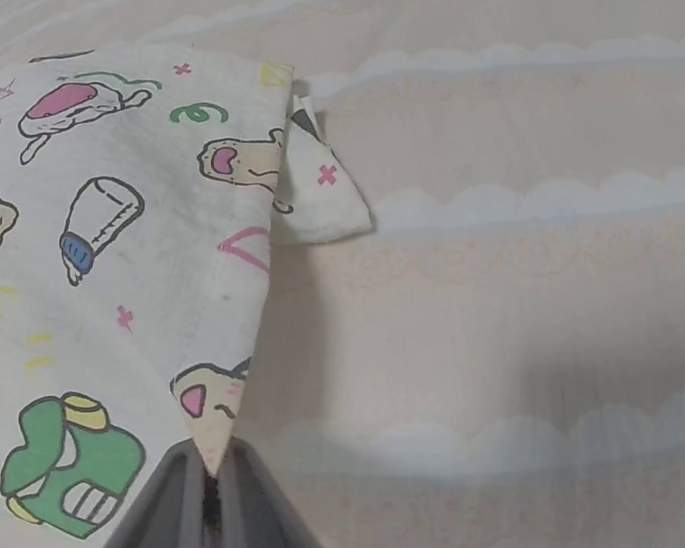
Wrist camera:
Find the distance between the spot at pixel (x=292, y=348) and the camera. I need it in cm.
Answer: Its depth is about 13.2 centimetres.
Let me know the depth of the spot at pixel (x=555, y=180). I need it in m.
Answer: Maybe 0.148 metres.
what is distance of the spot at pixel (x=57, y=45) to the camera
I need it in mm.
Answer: That's 237 millimetres.
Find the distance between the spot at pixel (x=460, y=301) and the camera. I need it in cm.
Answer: About 13.4 centimetres from the camera.
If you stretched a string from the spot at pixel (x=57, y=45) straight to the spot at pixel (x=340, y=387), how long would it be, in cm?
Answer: Roughly 32.6 centimetres.
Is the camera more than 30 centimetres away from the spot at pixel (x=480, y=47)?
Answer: No
